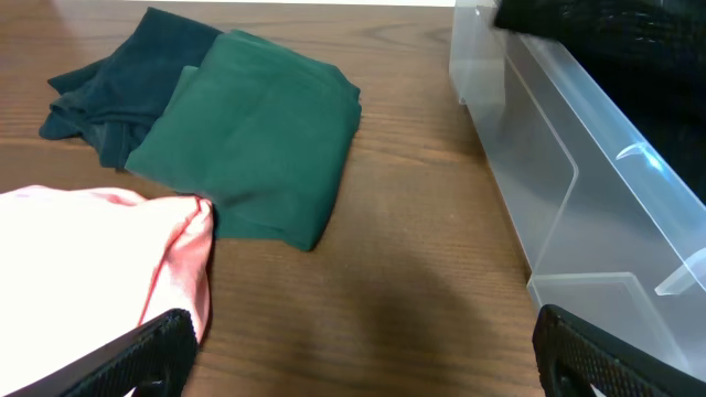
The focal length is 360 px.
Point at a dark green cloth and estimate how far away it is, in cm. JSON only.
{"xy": [246, 143], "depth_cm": 23.8}
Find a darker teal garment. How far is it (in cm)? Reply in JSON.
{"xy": [108, 106], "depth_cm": 32.1}
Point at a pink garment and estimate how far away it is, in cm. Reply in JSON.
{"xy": [104, 248], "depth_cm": 20.1}
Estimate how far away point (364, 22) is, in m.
0.501
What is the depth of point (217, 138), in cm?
23.1
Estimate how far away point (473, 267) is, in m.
0.245
